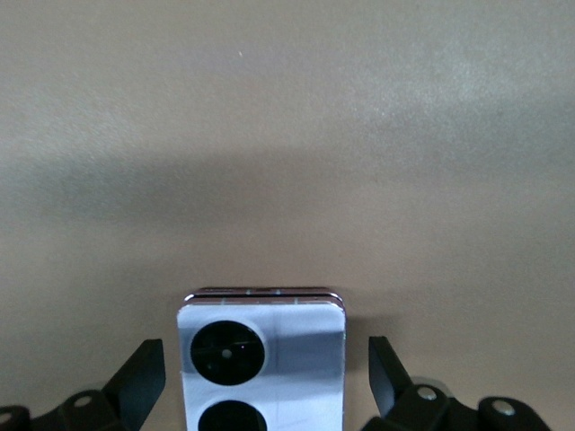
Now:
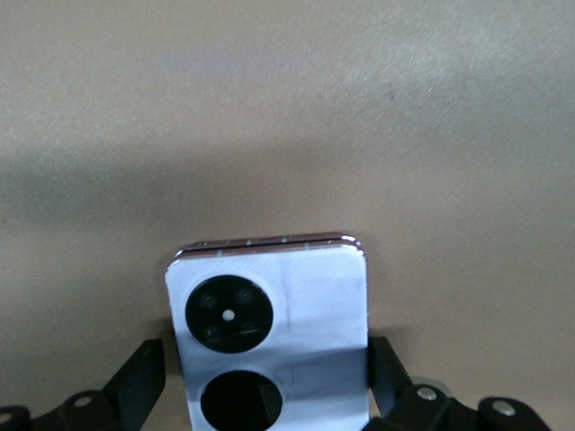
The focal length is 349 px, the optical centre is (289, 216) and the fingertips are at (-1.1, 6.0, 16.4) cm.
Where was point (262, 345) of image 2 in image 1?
[253, 381]
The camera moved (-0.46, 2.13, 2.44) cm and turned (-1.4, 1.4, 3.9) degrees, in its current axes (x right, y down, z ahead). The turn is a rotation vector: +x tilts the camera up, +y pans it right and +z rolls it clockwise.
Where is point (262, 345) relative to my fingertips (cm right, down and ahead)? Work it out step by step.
Match in image 1: (253, 381)
Lens distortion: small
With the camera's turn undone = (253, 381) rotated by (1.4, -1.4, -3.9) degrees = (256, 373)
Shift in y = 373 - 345 = 28 px
Pixels from centre = 373 - 216 = 157 px
Depth = (focal length × move down - pixels from centre × move ahead) / shift = (349 × 2.13 - 157 × 2.44) / 28 = (743.37 - 383.08) / 28 = 360.29 / 28 = 12.9 cm
Right of the camera = (x - centre x) × depth / focal length = (262 - 289) × 12.9 / 349 = -1.0 cm
Down from the camera = (y - centre y) × depth / focal length = (345 - 216) × 12.9 / 349 = 4.8 cm
Offset = (right, down, depth) - fingertips = (-1.0, 4.8, 12.9) - (-1.1, 6.0, 16.4) = (0.1, -1.2, -3.5) cm
Would closing now pinch that exact spot? maybe
